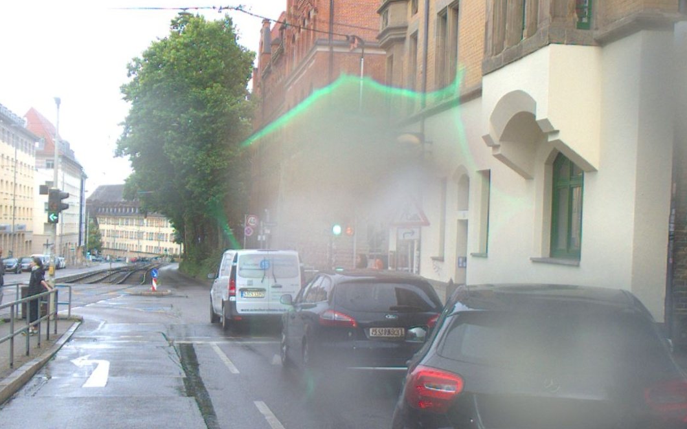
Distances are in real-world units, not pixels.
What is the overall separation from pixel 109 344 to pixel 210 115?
56.8 m

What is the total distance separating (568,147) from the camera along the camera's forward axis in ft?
55.5

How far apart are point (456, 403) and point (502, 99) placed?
45.1ft

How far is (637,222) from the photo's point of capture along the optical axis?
15.5 meters

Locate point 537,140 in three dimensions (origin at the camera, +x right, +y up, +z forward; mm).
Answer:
(3541, 1297, 19627)

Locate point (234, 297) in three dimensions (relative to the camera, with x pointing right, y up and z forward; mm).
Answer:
(-2448, -1779, 23201)

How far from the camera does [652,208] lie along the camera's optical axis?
15.5 m

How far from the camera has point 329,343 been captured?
12288mm

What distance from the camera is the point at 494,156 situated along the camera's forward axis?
2233 centimetres

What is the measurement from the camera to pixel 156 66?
259 ft

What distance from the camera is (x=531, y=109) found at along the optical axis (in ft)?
58.4

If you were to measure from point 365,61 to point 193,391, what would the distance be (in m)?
42.4

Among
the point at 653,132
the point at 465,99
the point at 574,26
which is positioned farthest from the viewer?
the point at 465,99

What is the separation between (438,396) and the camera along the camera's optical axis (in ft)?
18.8

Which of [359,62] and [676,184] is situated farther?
[359,62]

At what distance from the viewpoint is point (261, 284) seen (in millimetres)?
23363

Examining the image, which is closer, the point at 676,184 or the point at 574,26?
the point at 676,184

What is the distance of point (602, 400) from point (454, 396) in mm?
757

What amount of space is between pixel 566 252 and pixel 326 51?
117 feet

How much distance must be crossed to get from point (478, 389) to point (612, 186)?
11.3 meters

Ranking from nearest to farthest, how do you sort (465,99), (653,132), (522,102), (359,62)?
(653,132) → (522,102) → (465,99) → (359,62)

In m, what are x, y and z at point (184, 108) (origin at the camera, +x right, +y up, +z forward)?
(-11.91, 7.59, 78.08)

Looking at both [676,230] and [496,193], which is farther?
[496,193]
